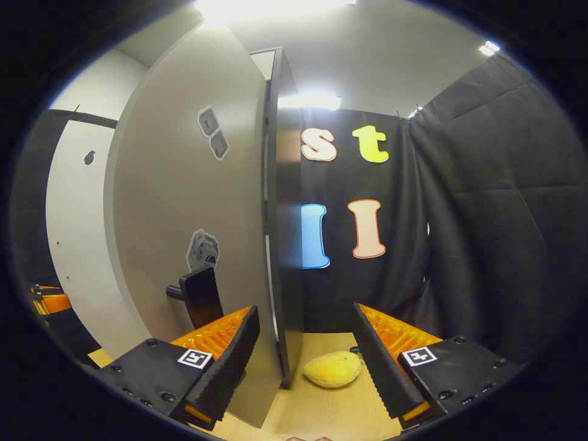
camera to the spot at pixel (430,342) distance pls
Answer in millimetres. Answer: I'd estimate 66 millimetres.
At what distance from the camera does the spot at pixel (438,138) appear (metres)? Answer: Roughly 0.666 metres from the viewpoint.
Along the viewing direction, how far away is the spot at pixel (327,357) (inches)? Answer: 18.4 inches from the camera.
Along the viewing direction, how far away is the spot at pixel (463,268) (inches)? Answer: I'd say 20.9 inches.
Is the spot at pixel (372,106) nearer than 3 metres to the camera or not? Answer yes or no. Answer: yes
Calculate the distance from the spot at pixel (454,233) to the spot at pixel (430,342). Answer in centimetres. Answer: About 81.7 centimetres, straight-line.
